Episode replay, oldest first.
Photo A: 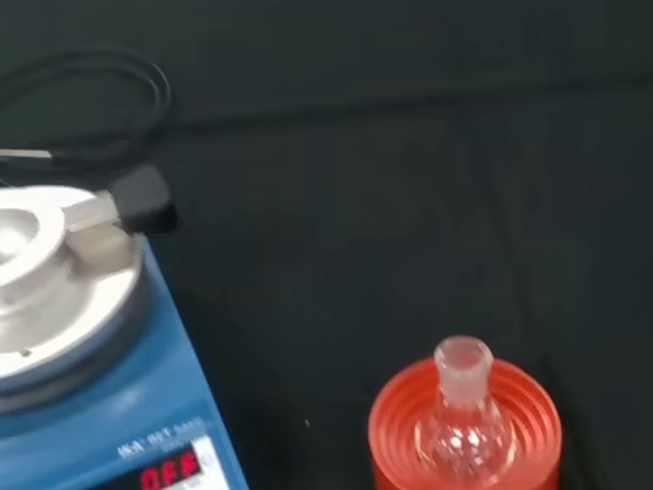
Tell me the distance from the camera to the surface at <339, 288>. 60.9 centimetres
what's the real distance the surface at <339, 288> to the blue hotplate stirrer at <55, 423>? 20.1 centimetres
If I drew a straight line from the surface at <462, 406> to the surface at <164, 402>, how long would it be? 15.1 centimetres
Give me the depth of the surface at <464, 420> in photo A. 45.6 centimetres
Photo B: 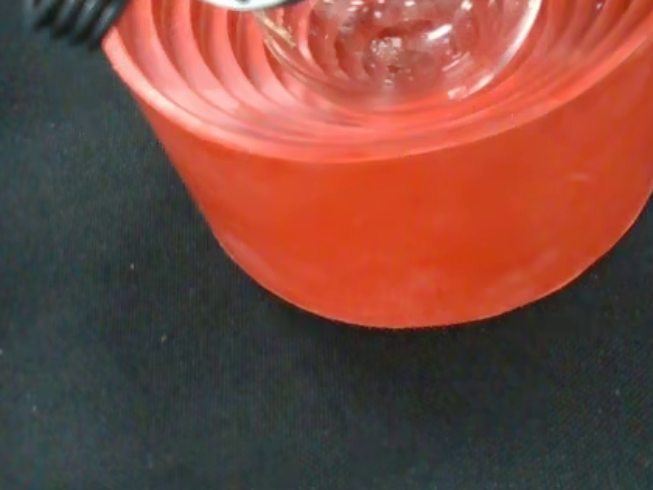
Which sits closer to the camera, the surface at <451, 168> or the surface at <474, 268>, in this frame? the surface at <451, 168>
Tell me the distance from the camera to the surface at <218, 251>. 18.0 centimetres
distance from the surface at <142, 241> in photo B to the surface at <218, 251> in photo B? 1.6 centimetres
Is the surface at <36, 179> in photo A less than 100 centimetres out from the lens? yep
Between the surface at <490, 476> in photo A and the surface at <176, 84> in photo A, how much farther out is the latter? 31.6 centimetres
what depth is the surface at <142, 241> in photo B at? 18.4 centimetres
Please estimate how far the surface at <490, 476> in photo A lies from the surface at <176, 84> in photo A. 44.8 centimetres
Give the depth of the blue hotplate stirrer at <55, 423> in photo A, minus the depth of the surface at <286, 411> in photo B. 31.9 centimetres
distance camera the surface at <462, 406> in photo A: 45.0 centimetres
